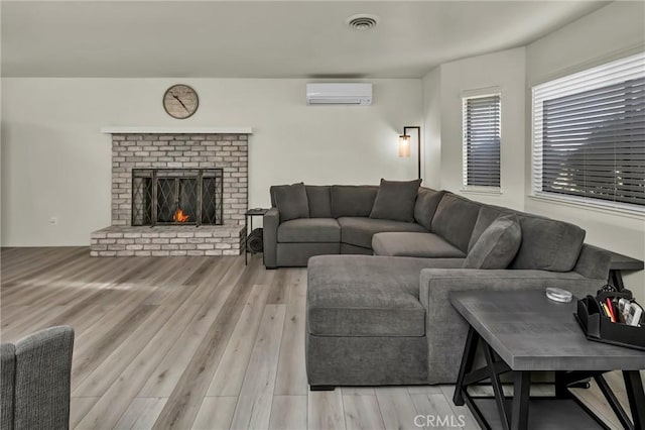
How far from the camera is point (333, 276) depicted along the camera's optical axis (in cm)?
251

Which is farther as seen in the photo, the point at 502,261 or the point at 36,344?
the point at 502,261

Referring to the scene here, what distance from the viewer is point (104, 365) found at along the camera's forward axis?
2.38 m

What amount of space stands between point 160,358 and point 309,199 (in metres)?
3.29

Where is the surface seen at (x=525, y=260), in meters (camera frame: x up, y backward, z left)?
(-0.26, -2.32, -1.14)

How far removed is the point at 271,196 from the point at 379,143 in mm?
1773

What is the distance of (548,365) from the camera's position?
4.42ft

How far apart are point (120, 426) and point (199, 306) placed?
5.30ft

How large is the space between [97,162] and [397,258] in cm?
481

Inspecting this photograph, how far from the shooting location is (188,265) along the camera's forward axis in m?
4.83

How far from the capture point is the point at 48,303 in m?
3.48

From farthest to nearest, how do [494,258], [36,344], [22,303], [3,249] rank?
[3,249] > [22,303] > [494,258] > [36,344]

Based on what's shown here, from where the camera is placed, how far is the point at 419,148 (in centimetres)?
595

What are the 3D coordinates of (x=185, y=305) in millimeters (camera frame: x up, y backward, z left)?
(-753, -3439, 1140)

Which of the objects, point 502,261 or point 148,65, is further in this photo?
point 148,65

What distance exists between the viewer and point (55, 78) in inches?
226

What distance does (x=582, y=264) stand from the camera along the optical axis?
7.04ft

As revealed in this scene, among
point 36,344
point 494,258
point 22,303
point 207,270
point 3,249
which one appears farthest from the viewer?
point 3,249

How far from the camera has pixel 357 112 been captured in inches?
233

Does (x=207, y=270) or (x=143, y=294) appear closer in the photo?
(x=143, y=294)

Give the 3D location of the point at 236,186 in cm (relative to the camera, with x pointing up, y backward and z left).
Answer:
(41, -589, 123)

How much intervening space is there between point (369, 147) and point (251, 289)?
2966mm

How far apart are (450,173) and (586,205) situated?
6.15 ft
